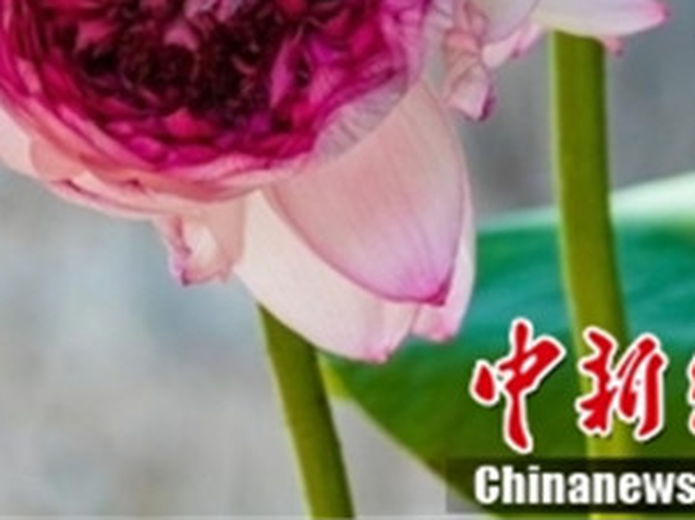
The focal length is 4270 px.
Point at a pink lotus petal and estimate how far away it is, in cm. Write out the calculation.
Position in the image: (386, 205)
Edge pixels: (347, 276), (441, 108)
Span in pixels = √((441 − 347)² + (276 − 108)²) = 193 px
Actual span ≈ 3.5 cm
Depth = focal length × actual span ÷ span in pixels = 4270 × 3.5 ÷ 193 = 77.4 cm
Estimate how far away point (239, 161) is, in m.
0.765
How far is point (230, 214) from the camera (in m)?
0.787
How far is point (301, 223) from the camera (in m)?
0.783
